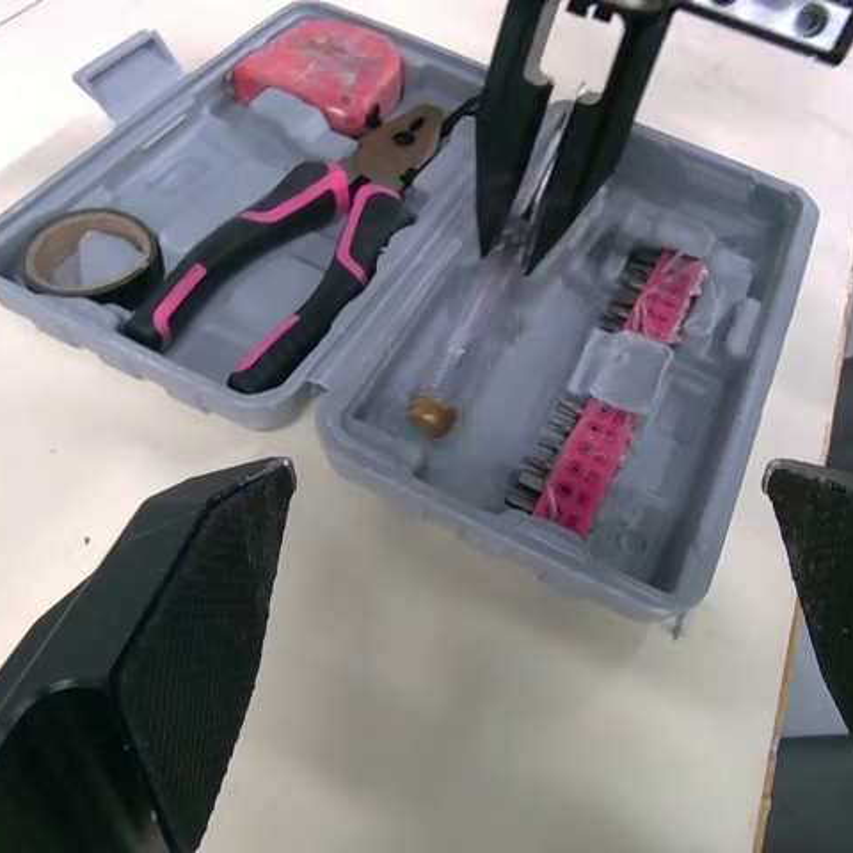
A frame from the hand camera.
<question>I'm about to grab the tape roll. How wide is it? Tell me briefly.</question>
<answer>Approximately 4.4 cm.</answer>
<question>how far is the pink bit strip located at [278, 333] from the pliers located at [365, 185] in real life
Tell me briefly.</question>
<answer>Looks like 7.6 cm.</answer>
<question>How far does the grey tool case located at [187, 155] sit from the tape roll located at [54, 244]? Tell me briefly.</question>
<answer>Estimated: 6.3 cm.</answer>
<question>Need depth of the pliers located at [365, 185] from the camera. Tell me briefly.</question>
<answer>Somewhere near 25.8 cm.</answer>
